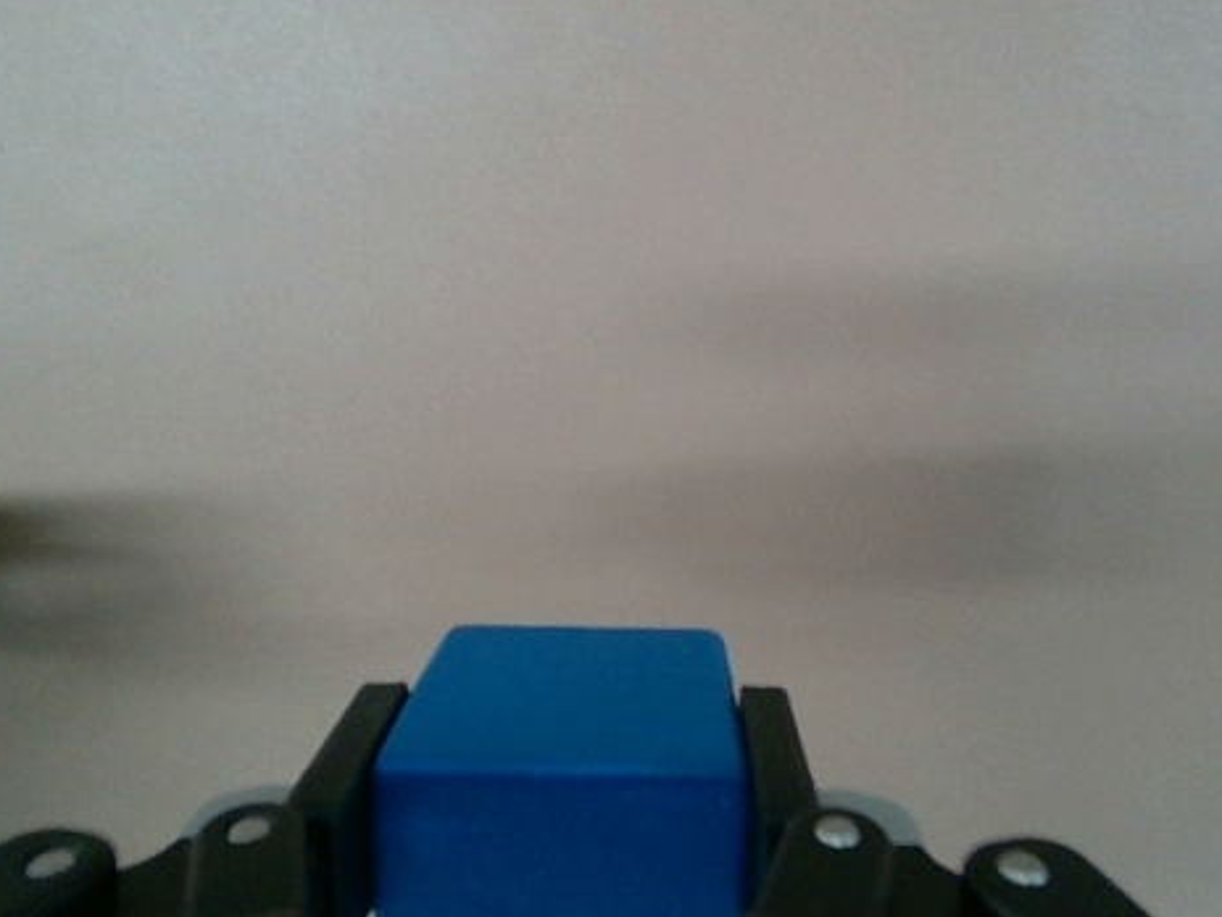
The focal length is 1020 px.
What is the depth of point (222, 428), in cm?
44.3
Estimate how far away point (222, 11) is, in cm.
40.7
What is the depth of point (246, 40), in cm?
40.9
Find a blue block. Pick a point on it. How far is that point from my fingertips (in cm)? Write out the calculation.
Where the fingertips would meet: pixel (579, 744), depth ≈ 16.4 cm
Blue block: pixel (562, 765), depth ≈ 12.7 cm
Forward = object depth - fingertip depth = 12.7 - 16.4 = -3.7 cm
Right of the fingertips ≈ 0.0 cm
Down from the fingertips ≈ -1.1 cm
Straight-line distance = √(forward² + right² + down²) = √((-3.7)² + 0.0² + (-1.1)²) = 3.9 cm
